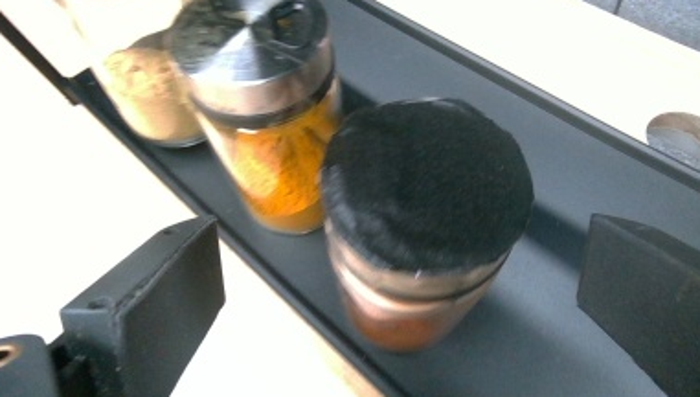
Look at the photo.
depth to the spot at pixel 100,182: 244 mm
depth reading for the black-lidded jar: 95 mm
